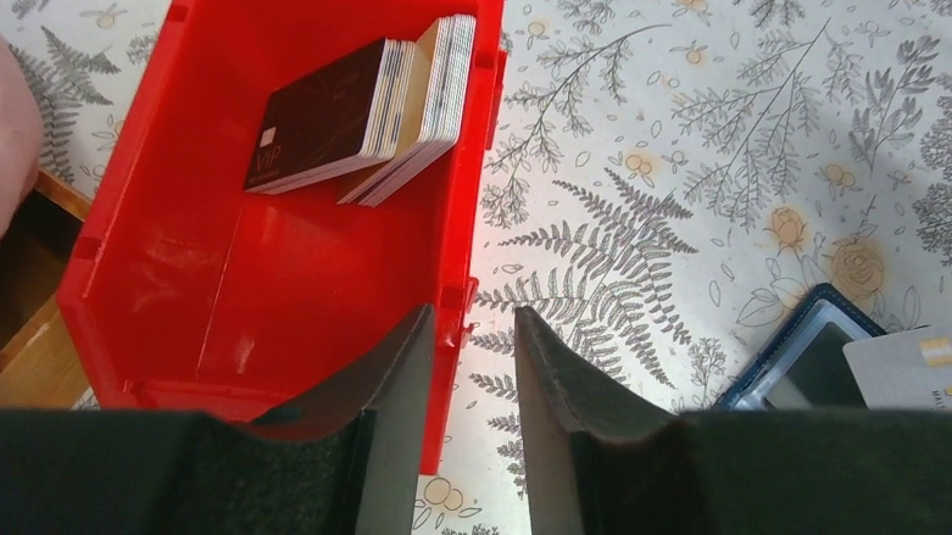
The lateral correction needed for the silvery VIP card is to the right.
In the pointing direction, the distance still to close between the jaws and the card holder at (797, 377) is 23 millimetres.
The z-distance from the camera to the silvery VIP card is 186 millimetres.
Relative to my fingers, the card holder is on my right.
